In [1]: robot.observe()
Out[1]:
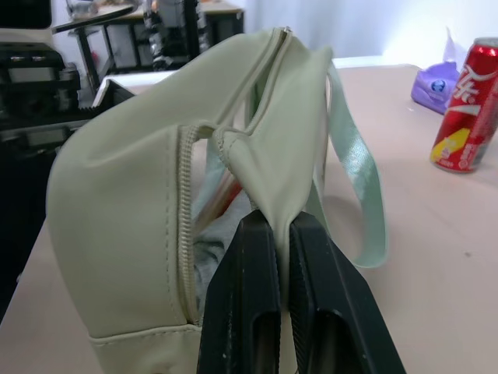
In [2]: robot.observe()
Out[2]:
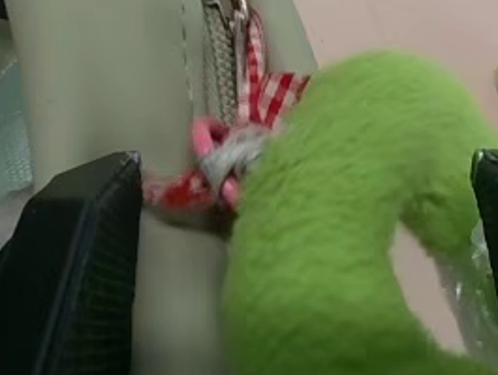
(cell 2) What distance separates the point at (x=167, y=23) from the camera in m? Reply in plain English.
The point at (x=167, y=23) sits about 0.124 m away.
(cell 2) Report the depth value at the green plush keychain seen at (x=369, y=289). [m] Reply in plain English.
It's roughly 0.084 m from the lens.
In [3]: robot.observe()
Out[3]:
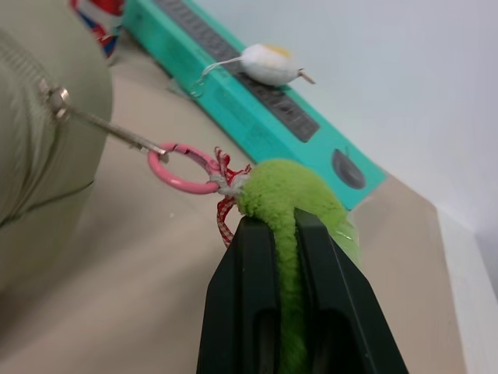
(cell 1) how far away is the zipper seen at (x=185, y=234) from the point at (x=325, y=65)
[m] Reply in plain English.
Around 0.120 m.
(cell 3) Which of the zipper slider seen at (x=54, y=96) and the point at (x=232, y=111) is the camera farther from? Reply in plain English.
the point at (x=232, y=111)
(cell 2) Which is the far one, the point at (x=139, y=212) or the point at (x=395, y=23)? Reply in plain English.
The point at (x=395, y=23) is the farther one.
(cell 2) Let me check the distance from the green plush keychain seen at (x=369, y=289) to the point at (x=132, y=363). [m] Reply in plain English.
0.030 m or so.
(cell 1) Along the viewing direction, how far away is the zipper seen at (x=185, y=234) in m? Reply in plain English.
Approximately 0.082 m.
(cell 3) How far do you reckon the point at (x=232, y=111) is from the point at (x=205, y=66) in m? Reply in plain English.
Straight line: 0.070 m.
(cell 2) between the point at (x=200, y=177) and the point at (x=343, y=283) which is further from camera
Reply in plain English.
Probably the point at (x=200, y=177).
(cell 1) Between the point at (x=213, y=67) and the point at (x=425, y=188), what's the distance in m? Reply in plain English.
Straight line: 0.309 m.
